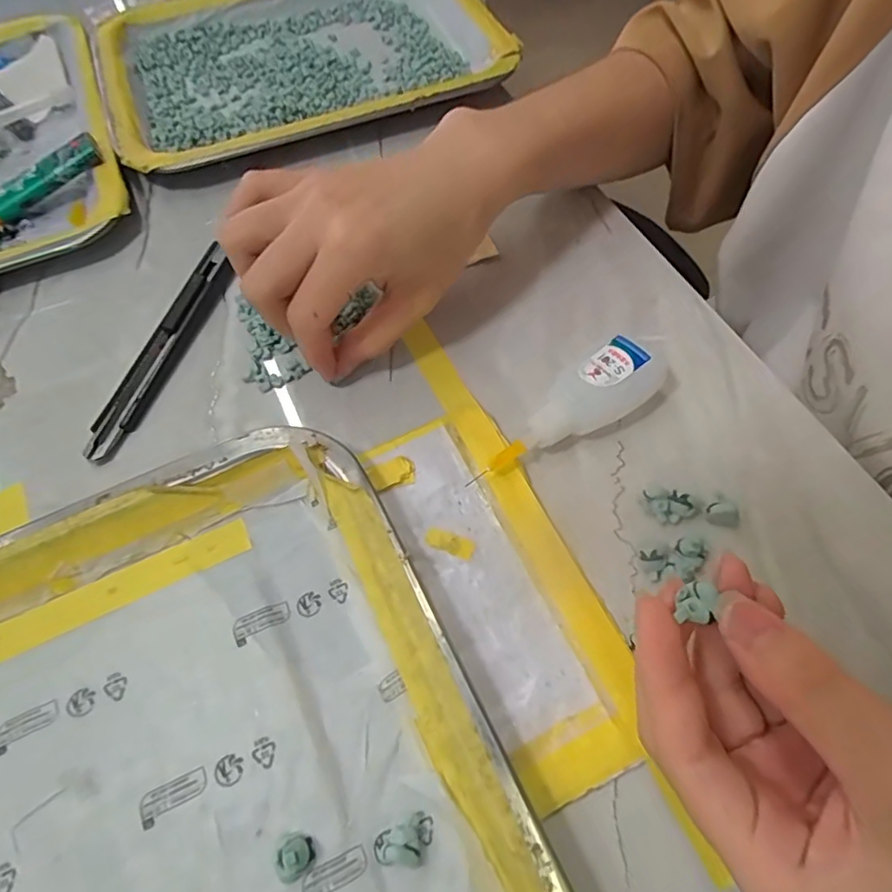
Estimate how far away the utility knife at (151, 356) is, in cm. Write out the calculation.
Edges: (225, 256), (91, 462)
Real size across the view ≈ 12.4 cm
Size in the image = √((225 - 91)² + (462 - 256)²) = 246 px
Focal length ≈ 570 px
Distance from the camera = focal length · real size / size in the image = 570 · 12.4 / 246 = 28.7 cm
